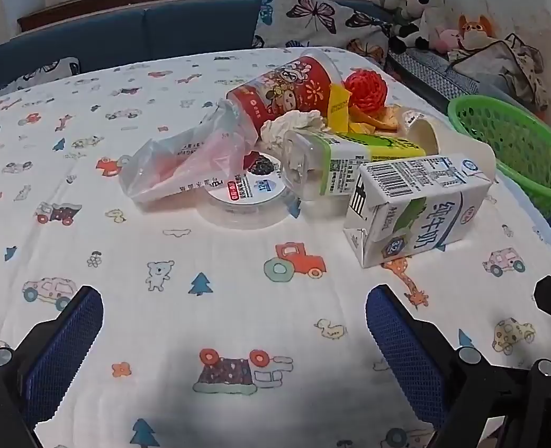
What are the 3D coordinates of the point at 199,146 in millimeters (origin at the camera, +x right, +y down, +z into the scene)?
(-64, -66, 265)

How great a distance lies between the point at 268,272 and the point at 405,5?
152.3 cm

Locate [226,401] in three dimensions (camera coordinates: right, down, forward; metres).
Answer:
(-0.024, 0.100, 0.162)

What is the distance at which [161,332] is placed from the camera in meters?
0.190

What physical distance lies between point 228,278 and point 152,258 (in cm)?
6.0

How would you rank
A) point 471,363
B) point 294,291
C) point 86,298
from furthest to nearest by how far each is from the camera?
point 294,291 → point 86,298 → point 471,363

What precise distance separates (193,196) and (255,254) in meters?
0.084

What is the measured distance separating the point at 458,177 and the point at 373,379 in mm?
152

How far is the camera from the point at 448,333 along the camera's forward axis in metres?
0.194

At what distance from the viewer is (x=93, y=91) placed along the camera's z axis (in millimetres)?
465

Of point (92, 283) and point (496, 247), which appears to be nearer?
point (92, 283)

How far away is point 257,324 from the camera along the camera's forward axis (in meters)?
0.199

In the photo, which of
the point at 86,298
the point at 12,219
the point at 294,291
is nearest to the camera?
the point at 86,298

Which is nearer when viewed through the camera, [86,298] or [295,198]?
[86,298]

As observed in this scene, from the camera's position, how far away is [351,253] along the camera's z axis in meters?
0.244

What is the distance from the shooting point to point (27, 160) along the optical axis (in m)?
0.320

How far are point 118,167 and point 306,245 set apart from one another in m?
0.211

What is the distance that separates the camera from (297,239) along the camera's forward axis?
0.251 meters

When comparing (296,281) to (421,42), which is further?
(421,42)

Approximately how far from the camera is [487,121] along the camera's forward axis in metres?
0.505

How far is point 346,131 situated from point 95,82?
478 millimetres

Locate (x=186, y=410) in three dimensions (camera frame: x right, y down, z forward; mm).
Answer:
(-46, 105, 156)

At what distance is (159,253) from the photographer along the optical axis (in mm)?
234
